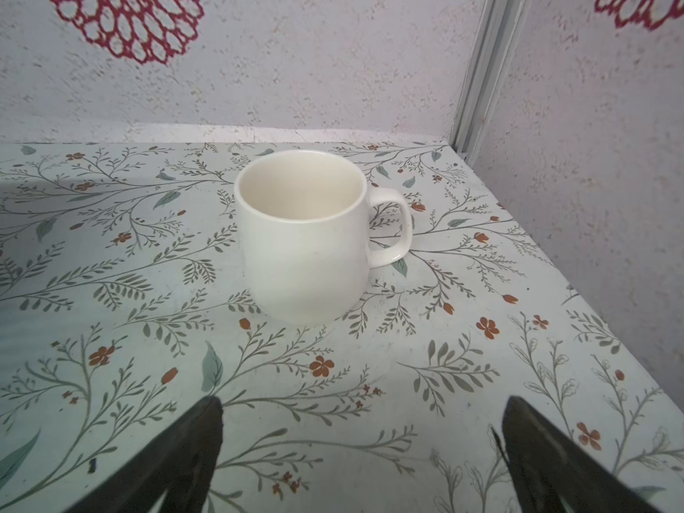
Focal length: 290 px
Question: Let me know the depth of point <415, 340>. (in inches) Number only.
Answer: 8.0

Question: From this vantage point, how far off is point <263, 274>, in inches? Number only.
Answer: 7.2

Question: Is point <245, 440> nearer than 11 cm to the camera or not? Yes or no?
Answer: no

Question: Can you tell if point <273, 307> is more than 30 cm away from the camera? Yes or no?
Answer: no

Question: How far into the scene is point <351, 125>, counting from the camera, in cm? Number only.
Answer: 46.0

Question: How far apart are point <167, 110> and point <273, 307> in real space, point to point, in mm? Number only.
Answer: 375

